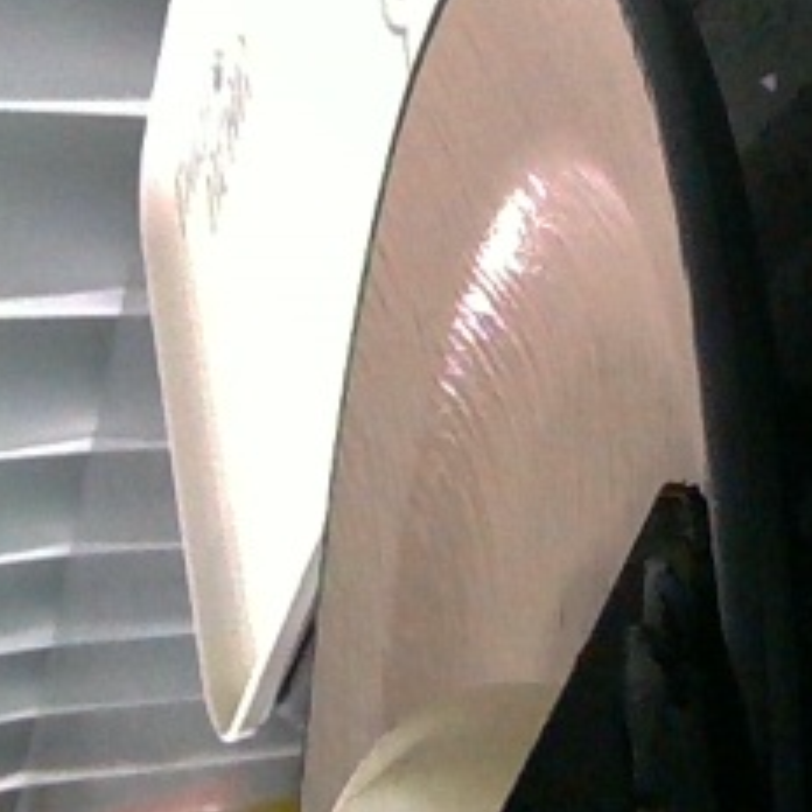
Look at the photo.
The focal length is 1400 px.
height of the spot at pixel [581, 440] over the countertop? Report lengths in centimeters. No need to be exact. 3
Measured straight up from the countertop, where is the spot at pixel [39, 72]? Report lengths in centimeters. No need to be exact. 5
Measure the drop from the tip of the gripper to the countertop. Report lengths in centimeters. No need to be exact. 6
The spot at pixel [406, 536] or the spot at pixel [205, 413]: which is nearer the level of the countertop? spot at pixel [205, 413]
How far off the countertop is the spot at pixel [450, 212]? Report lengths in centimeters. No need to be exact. 4
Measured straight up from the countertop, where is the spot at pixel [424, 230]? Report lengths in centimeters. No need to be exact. 4
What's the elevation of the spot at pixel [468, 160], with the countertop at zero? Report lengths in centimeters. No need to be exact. 4
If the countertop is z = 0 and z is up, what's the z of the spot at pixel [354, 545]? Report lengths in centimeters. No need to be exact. 3
